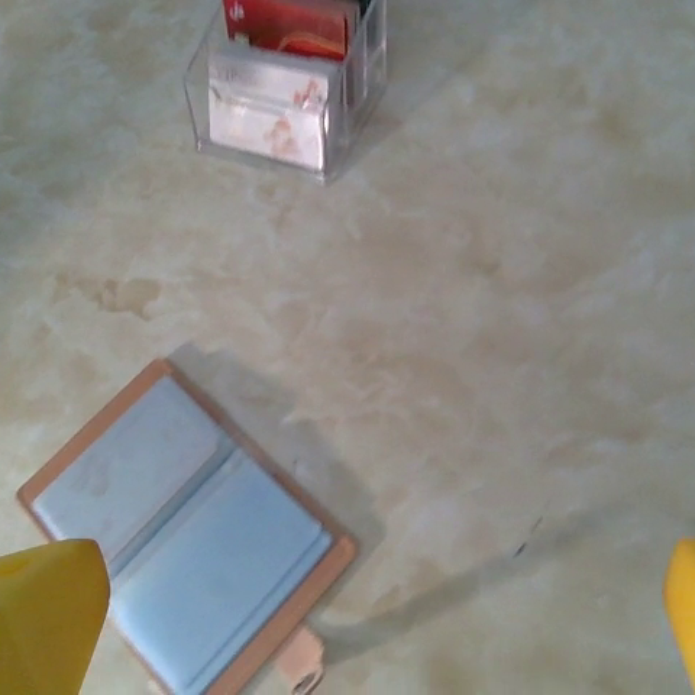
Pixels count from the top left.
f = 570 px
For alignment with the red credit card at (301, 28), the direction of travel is left.
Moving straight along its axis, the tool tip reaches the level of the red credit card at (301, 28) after 324 mm.
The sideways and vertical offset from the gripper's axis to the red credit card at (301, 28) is 49 mm to the left and 101 mm up.
